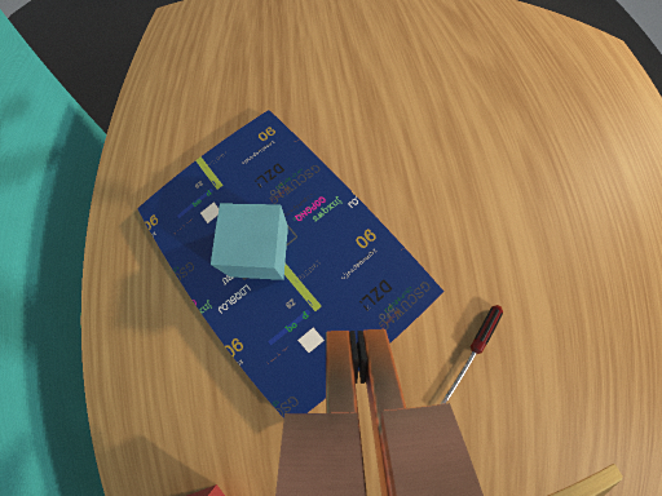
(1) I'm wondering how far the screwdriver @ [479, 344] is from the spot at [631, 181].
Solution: 35.0 cm
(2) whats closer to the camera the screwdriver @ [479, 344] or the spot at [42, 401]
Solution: the screwdriver @ [479, 344]
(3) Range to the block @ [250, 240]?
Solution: 19.9 cm
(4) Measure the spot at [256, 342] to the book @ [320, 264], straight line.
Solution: 7.7 cm
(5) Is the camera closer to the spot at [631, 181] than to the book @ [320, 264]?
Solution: no
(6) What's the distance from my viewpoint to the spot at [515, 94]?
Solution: 31.6 cm
